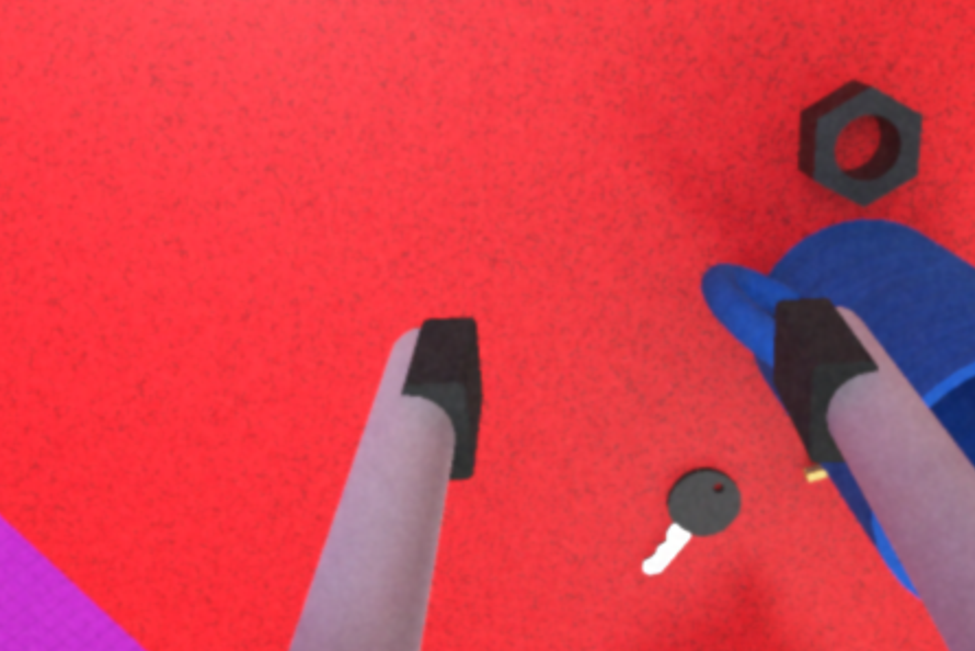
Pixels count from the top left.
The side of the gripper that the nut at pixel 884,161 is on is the right.
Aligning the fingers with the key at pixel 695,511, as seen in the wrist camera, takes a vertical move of 12.8 cm down.
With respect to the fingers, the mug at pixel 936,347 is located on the right.
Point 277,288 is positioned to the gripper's left.
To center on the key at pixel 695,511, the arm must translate right.
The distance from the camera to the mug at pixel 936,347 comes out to 22.6 cm.
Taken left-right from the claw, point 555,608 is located 1.0 cm to the left.
